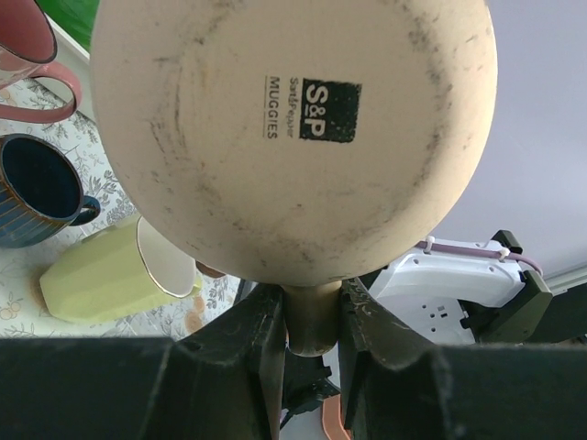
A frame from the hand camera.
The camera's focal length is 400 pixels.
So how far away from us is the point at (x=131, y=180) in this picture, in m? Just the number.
0.096
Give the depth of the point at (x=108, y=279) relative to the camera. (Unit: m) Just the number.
0.323
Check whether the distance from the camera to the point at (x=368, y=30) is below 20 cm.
yes
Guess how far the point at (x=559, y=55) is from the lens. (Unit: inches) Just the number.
25.4
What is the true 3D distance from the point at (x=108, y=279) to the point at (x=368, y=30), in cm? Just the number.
30.6
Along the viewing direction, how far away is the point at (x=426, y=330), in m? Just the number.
0.499
